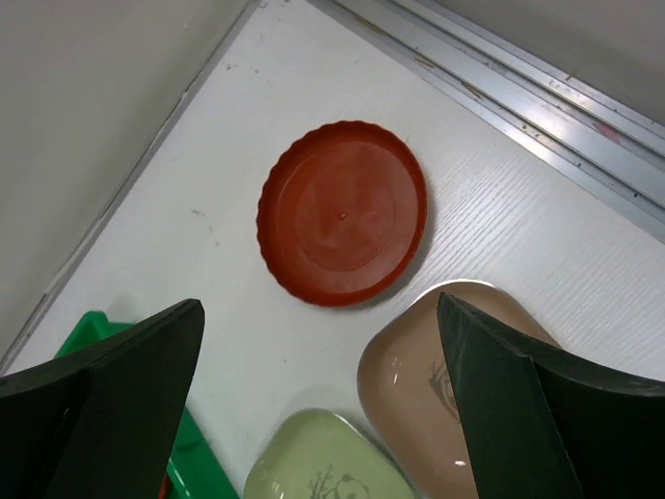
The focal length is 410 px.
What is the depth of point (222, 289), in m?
0.443
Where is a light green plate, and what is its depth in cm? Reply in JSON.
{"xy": [317, 457], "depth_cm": 36.3}
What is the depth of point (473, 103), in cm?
35.2
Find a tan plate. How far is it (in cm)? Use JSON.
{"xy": [405, 392], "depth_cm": 33.5}
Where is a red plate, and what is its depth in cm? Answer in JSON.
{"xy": [340, 220], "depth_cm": 38.8}
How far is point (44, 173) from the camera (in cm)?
49.0
